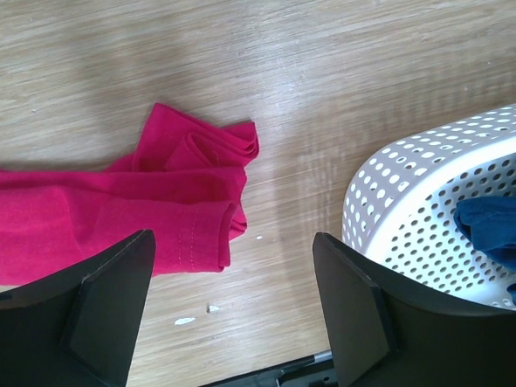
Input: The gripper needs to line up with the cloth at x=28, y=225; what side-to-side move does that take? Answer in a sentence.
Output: In the left-right direction, the cloth at x=28, y=225 is displaced from the claw by 5.0 inches to the left.
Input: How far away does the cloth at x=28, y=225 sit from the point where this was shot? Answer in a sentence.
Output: Looking through the camera, the cloth at x=28, y=225 is about 8.3 inches away.
